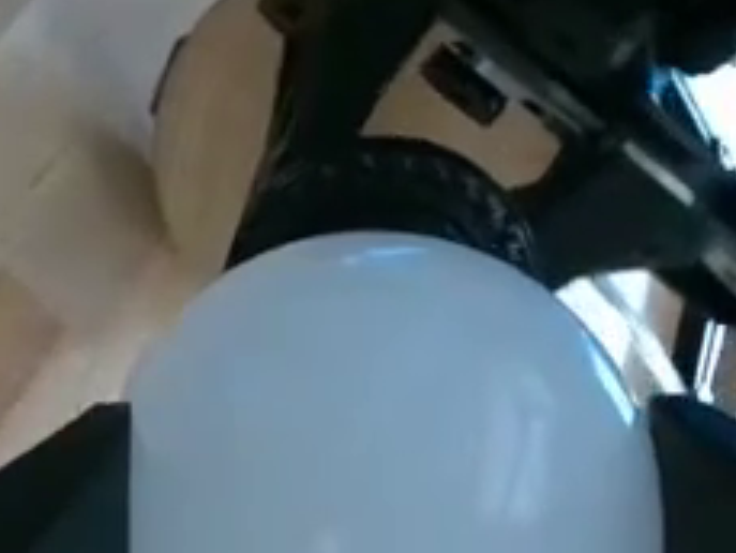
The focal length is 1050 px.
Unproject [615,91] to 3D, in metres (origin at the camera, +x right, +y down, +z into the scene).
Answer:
(0.049, -0.037, 0.213)

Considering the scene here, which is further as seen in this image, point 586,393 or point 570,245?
point 570,245

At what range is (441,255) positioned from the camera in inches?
3.94

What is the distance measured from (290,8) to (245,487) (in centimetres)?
14.4

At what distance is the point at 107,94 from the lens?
359mm

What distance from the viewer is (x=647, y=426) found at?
0.104m

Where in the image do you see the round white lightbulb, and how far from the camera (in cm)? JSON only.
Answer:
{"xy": [390, 525], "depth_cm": 9.0}

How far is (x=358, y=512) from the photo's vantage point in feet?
0.296

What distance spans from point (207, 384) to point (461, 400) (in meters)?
0.023

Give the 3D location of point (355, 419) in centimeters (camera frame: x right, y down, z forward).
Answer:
(-0.1, 1.2, 9.2)

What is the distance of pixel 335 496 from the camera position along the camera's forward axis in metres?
0.090

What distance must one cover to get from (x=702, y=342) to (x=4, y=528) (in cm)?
66.9

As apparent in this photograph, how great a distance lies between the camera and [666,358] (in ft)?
2.235

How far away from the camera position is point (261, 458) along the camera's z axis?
9.1cm

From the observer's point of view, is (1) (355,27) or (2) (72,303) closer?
(1) (355,27)

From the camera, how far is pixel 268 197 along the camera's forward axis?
179 mm

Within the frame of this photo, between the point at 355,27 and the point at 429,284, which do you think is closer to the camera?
the point at 429,284
